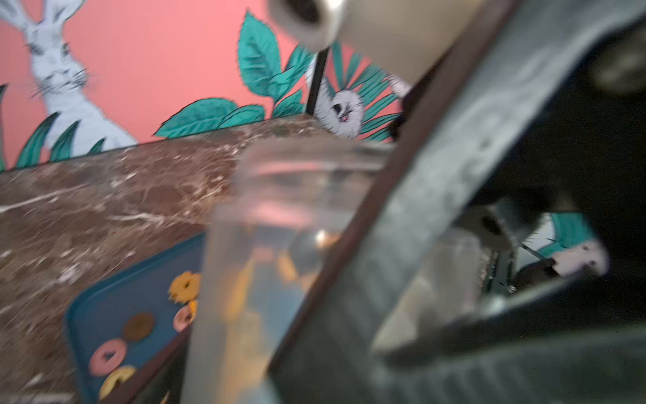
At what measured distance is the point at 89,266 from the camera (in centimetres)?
31.1

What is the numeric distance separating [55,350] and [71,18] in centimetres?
46.8

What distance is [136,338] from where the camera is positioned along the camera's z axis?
0.868 feet

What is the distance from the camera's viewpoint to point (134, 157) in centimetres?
47.8

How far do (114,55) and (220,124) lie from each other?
269mm

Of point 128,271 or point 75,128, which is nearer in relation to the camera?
point 128,271

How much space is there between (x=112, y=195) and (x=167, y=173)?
9.7 centimetres

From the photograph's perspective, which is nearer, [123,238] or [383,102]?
[123,238]

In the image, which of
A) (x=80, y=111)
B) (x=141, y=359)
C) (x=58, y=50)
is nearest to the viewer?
(x=141, y=359)

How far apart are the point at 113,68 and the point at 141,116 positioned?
99 millimetres

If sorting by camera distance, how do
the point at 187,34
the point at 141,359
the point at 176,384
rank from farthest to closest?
the point at 187,34, the point at 141,359, the point at 176,384

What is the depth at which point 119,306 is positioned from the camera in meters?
0.285

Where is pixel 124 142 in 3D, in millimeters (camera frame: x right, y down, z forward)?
(-442, -114, 520)

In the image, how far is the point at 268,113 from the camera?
0.795 m

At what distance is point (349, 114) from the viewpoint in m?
0.829

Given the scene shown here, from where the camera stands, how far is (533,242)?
59.3 centimetres

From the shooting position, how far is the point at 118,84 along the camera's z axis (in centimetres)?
46.1

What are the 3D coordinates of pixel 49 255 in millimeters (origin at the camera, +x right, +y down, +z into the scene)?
(-365, 77, 308)

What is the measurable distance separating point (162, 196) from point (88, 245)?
125 mm

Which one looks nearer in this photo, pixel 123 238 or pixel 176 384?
pixel 176 384

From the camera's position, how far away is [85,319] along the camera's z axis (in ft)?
0.880

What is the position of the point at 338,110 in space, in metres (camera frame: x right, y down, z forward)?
(0.079, -0.301, 0.853)

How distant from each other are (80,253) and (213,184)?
0.724ft
